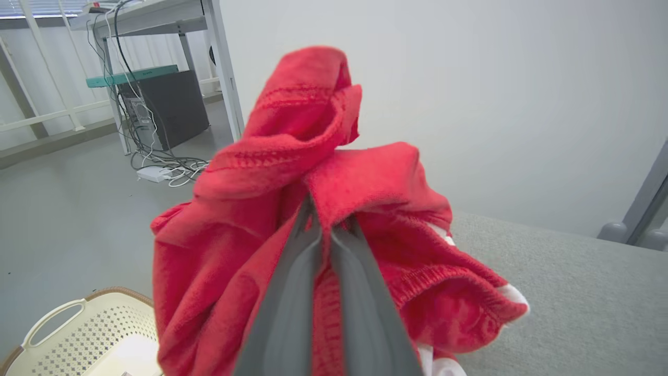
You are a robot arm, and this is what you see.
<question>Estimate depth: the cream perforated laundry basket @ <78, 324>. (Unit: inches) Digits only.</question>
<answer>18.4</answer>
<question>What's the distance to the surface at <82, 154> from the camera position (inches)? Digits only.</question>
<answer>67.3</answer>
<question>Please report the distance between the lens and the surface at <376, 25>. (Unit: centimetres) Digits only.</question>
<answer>53.4</answer>
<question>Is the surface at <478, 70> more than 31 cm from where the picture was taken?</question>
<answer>Yes.</answer>
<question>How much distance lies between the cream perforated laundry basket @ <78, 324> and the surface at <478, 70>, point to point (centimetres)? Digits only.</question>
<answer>92.3</answer>
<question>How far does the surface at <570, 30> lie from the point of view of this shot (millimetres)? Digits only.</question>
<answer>403</answer>
